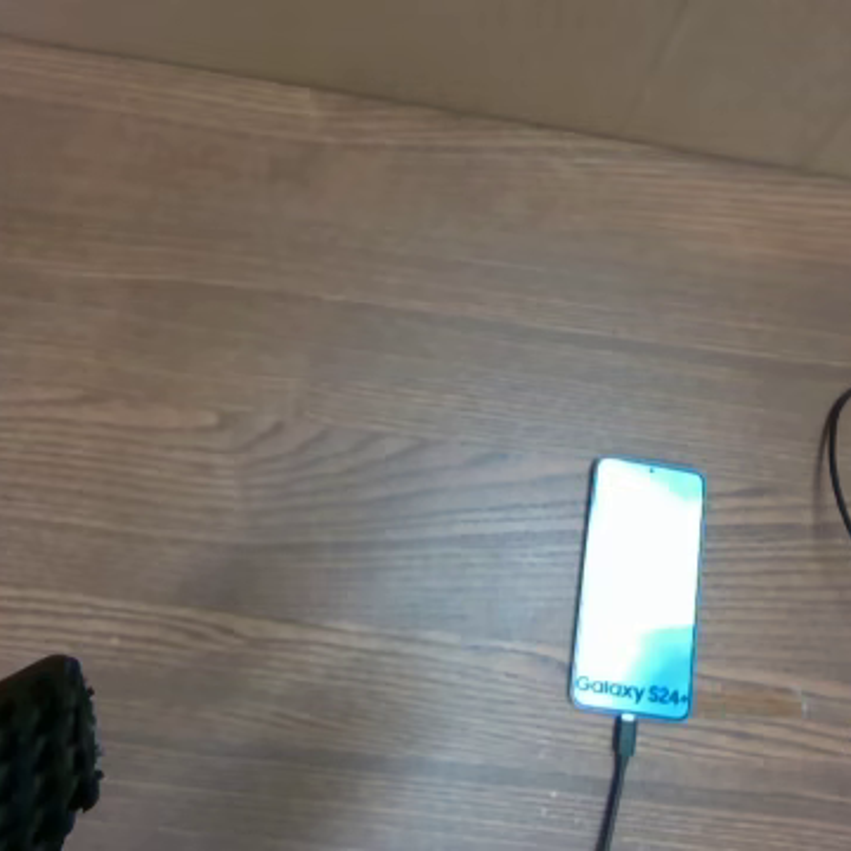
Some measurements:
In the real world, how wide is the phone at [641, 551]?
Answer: ~7 cm.
